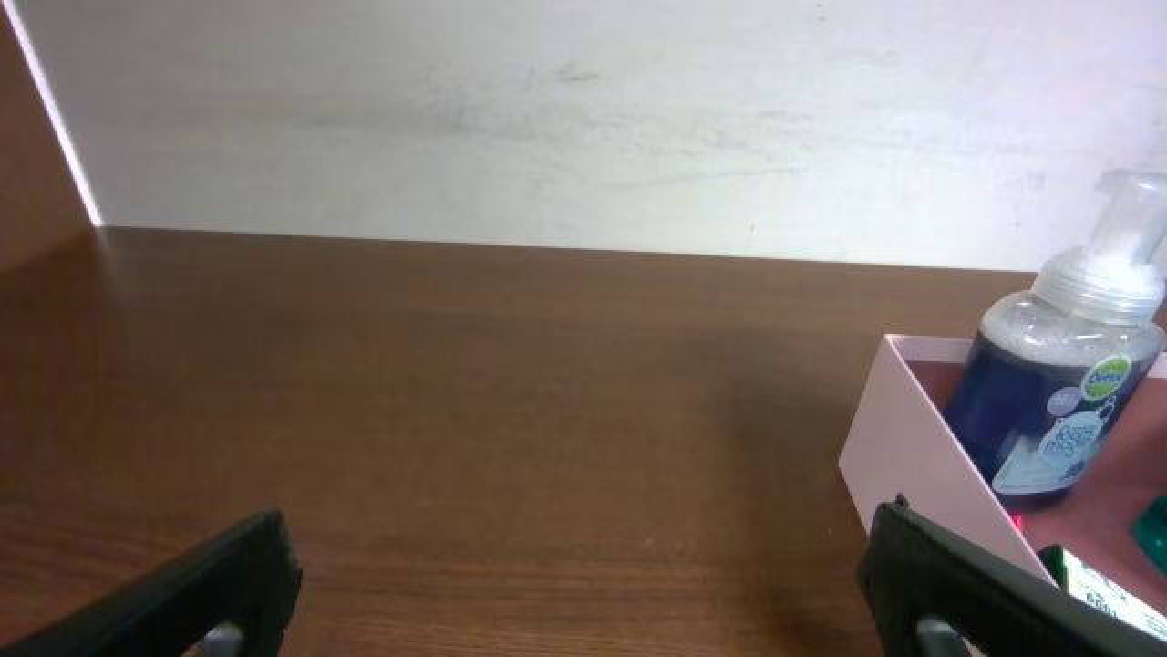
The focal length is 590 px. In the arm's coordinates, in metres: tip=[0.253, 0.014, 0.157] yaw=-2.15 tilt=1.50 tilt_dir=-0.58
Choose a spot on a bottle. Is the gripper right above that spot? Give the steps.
Bottle: at (1067, 345)
Spot straight below the gripper: below the image
Gap right in the image ≈ 0.209 m
Gap up in the image ≈ 0.151 m
Image right, in the arm's axes = (cos(yaw), sin(yaw)) = (cos(-2.15), sin(-2.15)) = (-0.547, -0.837)
Image up, in the arm's axes = (-sin(yaw), cos(yaw)) = (0.837, -0.547)
Move = gap right × image right + gap up × image up = 0.209 × (-0.547, -0.837) + 0.151 × (0.837, -0.547) = (0.012, -0.258) m
Target = tip + move = (0.253, 0.014) + (0.012, -0.258) = (0.265, -0.244) m
Distance to move = √(0.012² + (-0.258)²) = 0.258 m
Lined up (within 0.02 m)? 0.258 ≥ 0.02, so no
